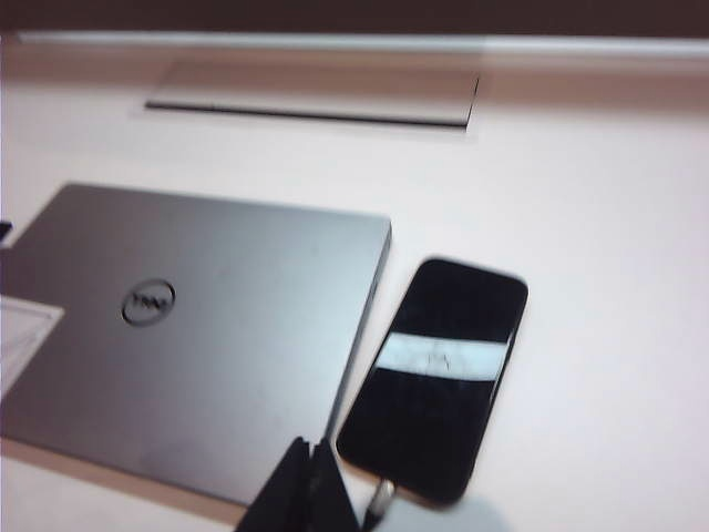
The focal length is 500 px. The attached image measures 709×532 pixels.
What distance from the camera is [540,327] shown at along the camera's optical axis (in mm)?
341

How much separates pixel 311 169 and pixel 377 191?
7.3 centimetres

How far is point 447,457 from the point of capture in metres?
0.288

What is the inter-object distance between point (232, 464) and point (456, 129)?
355 millimetres

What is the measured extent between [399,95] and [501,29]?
12.6 centimetres

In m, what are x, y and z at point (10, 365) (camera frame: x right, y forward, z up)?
(-0.248, 0.357, -0.071)

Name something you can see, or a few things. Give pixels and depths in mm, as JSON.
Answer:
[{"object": "rectangular phone", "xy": [438, 371], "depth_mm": 321}]

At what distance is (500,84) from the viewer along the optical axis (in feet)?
1.708

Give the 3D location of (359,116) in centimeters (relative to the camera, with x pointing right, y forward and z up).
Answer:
(-0.1, 51.9, 15.2)

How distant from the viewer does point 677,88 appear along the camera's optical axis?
47.9cm

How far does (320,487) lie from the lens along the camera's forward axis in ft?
0.273

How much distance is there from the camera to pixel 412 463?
0.943ft

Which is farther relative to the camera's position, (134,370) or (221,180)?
(221,180)

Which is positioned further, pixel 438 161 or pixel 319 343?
pixel 438 161

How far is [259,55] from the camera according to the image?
62.2cm

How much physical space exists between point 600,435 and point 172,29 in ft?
2.143

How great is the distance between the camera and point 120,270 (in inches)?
15.76

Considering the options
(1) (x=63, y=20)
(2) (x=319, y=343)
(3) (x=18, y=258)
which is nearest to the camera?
(2) (x=319, y=343)
